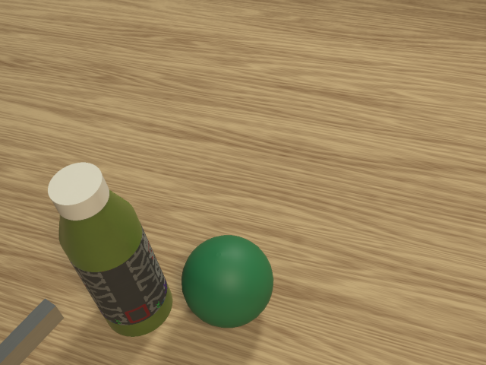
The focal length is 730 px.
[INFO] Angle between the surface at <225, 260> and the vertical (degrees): 79°
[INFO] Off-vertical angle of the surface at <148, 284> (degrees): 0°
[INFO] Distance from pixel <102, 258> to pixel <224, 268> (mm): 71 millimetres
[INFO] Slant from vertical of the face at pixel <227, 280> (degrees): 54°
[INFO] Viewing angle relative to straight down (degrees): 42°
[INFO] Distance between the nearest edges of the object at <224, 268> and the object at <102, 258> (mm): 14 millimetres
